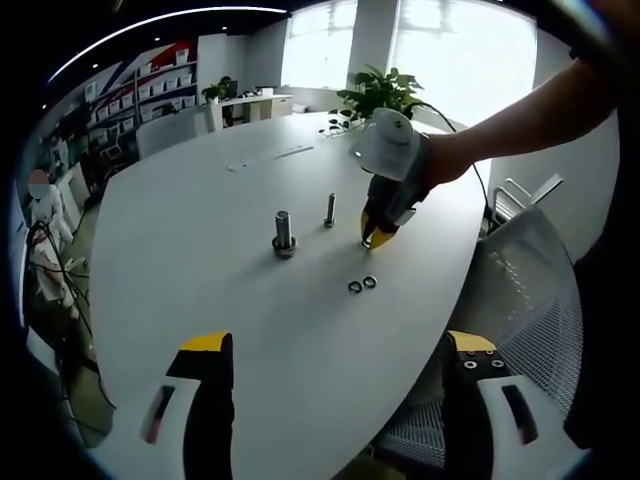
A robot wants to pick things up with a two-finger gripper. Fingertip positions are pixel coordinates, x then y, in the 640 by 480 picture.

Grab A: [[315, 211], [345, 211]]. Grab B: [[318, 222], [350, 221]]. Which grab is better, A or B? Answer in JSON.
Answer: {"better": "A", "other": "misses"}

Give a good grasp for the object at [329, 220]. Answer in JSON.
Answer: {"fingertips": [[318, 208], [342, 212]]}

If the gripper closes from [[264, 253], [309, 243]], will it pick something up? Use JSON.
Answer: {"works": false, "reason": "misses"}

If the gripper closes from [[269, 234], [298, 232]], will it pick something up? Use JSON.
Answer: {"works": true}

